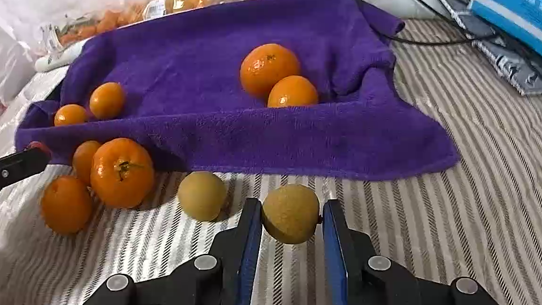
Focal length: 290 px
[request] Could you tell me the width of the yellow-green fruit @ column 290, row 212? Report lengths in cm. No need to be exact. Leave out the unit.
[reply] 2
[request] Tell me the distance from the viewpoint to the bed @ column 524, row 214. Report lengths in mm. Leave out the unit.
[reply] 125
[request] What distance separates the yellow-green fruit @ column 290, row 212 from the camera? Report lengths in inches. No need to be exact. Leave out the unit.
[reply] 4
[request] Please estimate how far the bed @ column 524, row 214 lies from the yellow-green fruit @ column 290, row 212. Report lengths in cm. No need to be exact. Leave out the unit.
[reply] 14
